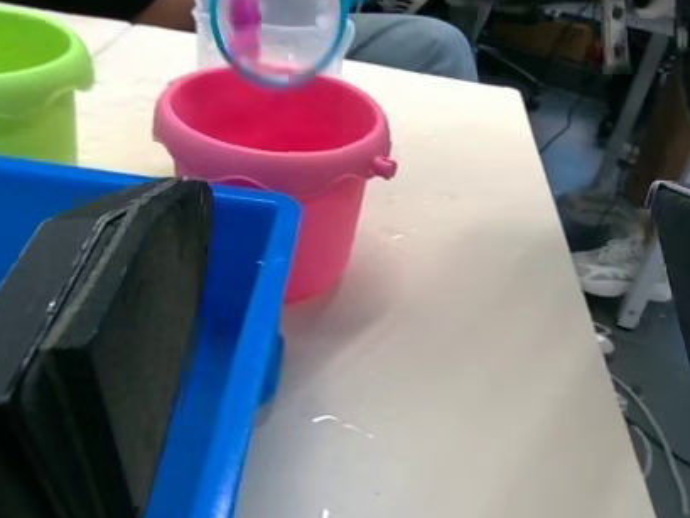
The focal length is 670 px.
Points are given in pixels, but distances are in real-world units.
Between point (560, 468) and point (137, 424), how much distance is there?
0.829 ft

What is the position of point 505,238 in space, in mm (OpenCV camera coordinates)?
(103, -13, 420)

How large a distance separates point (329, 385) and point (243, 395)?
0.392ft

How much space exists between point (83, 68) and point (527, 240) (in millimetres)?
275

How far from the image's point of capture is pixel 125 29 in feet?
2.094

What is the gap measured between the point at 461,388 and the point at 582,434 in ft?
0.196

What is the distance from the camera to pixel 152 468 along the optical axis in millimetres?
77

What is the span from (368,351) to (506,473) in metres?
0.088

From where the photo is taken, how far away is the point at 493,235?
1.385 feet

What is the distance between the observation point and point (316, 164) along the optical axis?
0.288 meters

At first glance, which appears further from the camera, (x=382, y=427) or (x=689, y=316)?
(x=382, y=427)

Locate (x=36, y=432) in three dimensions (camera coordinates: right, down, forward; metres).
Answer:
(-0.026, 0.015, 0.059)

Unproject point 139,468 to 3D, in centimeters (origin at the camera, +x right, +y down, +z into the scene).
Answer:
(-2.2, 2.2, 7.3)

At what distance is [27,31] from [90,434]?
0.370 meters

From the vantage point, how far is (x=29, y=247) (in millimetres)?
69

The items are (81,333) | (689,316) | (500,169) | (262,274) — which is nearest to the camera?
(81,333)

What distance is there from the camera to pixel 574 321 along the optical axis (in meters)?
0.371

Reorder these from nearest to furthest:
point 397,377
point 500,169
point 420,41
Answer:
point 397,377
point 500,169
point 420,41

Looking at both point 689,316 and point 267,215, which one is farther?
point 267,215

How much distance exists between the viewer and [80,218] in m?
0.073

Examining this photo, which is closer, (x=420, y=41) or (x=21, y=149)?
(x=21, y=149)

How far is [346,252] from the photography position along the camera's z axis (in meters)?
0.348

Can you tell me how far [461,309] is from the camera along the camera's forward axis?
36.4 cm
